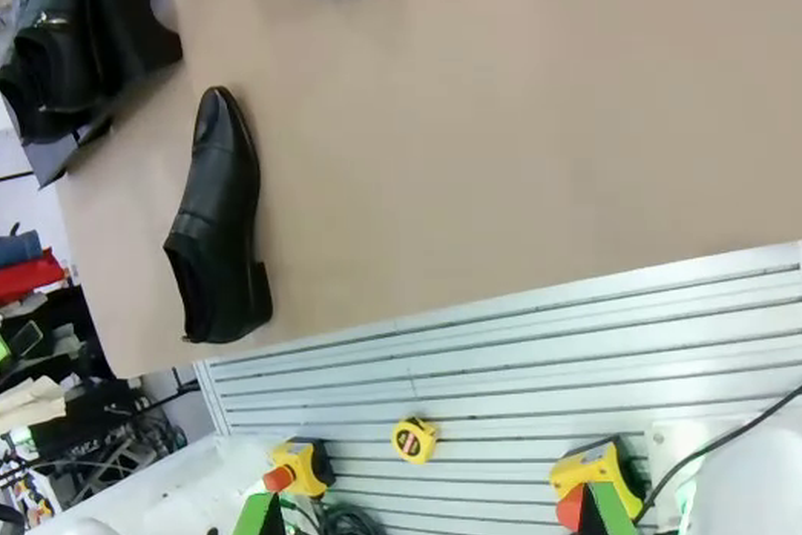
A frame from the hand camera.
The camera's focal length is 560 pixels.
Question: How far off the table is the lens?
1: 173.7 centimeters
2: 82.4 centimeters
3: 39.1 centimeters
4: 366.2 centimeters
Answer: 3

